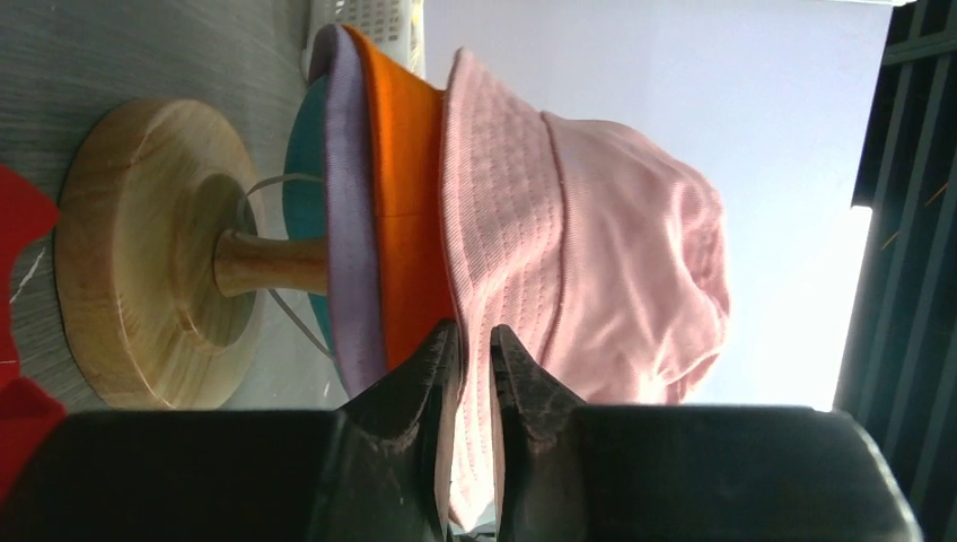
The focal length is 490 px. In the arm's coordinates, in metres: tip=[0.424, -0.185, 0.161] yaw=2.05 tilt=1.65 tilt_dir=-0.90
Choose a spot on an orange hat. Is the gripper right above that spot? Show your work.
Orange hat: pixel (403, 98)
Spot straight below the gripper: (363, 338)
Offset right in the image ≈ -0.054 m, ignoring height (the point only appears right of the landing spot because of the viewpoint)
Offset up in the image ≈ -0.053 m, ignoring height (the point only appears above the landing spot because of the viewpoint)
Image right, in the arm's axes = (cos(yaw), sin(yaw)) = (cos(2.05), sin(2.05)) = (-0.461, 0.887)
Image up, in the arm's axes = (-sin(yaw), cos(yaw)) = (-0.887, -0.461)
Move = offset right × image right + offset up × image up = -0.054 × (-0.461, 0.887) + (-0.053) × (-0.887, -0.461) = (0.072, -0.023) m
Goal = tip + move = (0.424, -0.185) + (0.072, -0.023) = (0.496, -0.208) m
Length of the move = √(0.072² + (-0.023)²) = 0.076 m
Lined up (within 0.02 m)? 0.076 ≥ 0.02, so no
